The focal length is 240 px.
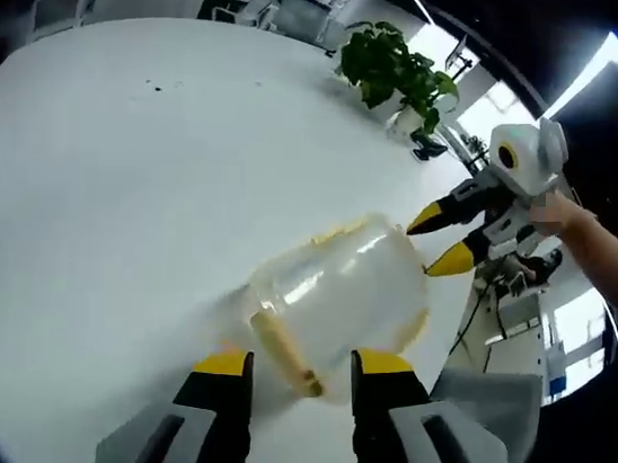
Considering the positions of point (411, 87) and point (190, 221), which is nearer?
point (190, 221)

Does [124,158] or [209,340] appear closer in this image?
[209,340]

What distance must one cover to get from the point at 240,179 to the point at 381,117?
21.44 inches

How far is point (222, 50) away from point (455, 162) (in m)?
1.279

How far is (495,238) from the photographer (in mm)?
179

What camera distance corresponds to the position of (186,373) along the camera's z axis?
138 millimetres

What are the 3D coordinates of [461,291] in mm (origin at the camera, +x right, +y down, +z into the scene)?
(329, 126, 426)

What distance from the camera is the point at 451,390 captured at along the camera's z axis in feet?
0.828

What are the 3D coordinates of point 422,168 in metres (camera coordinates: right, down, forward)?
(0.349, -0.198, 0.663)

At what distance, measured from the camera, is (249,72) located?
0.427m

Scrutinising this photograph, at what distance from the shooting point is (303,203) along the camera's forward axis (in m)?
0.298

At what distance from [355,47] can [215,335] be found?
690 mm

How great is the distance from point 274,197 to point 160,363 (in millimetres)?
210

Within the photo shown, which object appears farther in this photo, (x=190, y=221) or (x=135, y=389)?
(x=190, y=221)

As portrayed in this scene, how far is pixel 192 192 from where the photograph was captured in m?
0.221

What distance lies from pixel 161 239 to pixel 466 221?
331mm

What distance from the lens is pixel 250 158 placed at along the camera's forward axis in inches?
11.39

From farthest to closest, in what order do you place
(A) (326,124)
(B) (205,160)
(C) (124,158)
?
(A) (326,124), (B) (205,160), (C) (124,158)

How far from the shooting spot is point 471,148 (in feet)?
10.149

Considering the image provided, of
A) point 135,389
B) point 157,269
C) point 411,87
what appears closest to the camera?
point 135,389

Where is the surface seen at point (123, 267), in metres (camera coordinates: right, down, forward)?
(-0.151, 0.028, 0.149)

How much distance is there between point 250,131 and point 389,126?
504 mm

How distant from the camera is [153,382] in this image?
0.120 meters
